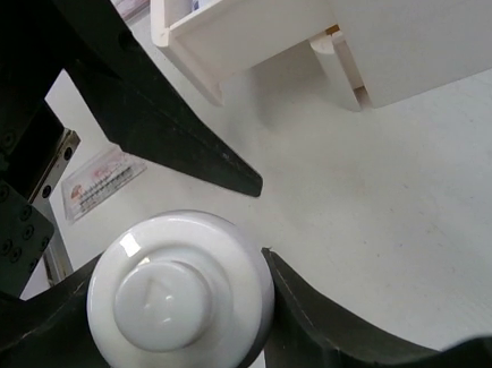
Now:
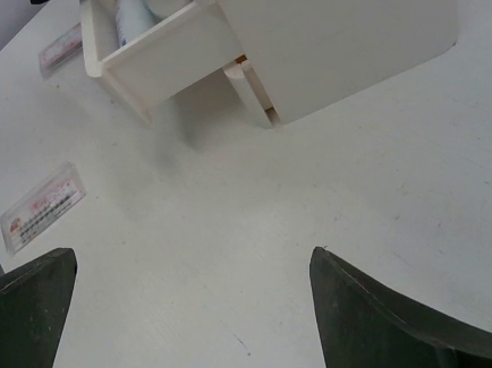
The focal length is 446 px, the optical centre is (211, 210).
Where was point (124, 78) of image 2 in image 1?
[193, 48]
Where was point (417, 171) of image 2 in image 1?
out of view
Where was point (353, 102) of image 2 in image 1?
[466, 87]
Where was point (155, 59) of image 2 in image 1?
[231, 27]
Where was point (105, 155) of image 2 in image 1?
hidden
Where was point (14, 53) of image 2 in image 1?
hidden
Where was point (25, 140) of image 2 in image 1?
hidden
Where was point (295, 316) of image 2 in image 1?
hidden
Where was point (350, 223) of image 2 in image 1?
[447, 239]
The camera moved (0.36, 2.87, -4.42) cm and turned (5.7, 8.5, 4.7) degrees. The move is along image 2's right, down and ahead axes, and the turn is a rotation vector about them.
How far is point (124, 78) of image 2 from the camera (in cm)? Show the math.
In image 1: (193, 48)
Lens distortion: small
With the camera's turn undone = (193, 48) rotated by (-5.7, -8.5, -4.7) degrees = (116, 99)
Shift in y = 99 − 78 = 21 px
Pixels from centre = 99 − 210 = -111 px
Depth = (focal length × move down − pixels from centre × move ahead) ÷ shift = (446 × 2.87 − (-111) × (-4.42)) ÷ 21 = (1280.02 − 490.62) ÷ 21 = 789.4 ÷ 21 = 37.6 cm
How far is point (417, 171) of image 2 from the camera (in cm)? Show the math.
In image 1: out of view, so can't triangulate
Depth ≈ 35.9 cm
